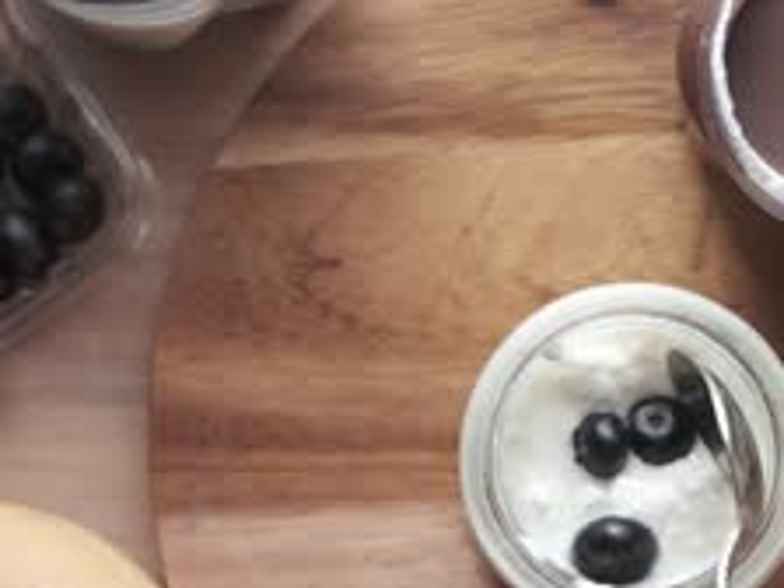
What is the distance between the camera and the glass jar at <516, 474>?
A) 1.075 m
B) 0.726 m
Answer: B
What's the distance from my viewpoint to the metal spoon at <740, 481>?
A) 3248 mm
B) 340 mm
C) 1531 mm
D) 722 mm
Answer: D
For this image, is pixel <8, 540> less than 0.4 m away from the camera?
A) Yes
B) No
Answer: B
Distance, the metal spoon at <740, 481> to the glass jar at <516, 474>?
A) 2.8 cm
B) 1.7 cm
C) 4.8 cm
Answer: C
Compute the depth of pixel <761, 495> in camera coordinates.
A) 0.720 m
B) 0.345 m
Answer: A
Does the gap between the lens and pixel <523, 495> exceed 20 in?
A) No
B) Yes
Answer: B
